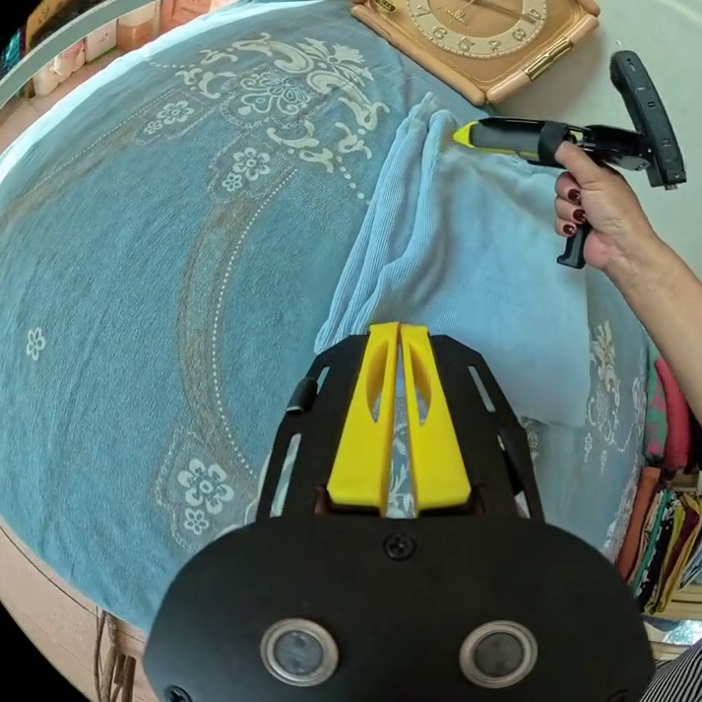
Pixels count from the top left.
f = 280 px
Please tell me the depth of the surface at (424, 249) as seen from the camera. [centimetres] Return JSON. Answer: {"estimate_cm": 36.1}
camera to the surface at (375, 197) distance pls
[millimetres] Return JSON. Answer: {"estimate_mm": 374}
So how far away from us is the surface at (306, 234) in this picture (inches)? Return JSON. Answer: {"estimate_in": 13.3}
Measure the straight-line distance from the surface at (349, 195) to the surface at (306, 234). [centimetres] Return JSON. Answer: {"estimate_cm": 9.6}
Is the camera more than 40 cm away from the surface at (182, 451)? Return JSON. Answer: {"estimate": false}
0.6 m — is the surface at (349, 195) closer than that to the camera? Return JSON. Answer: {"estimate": true}
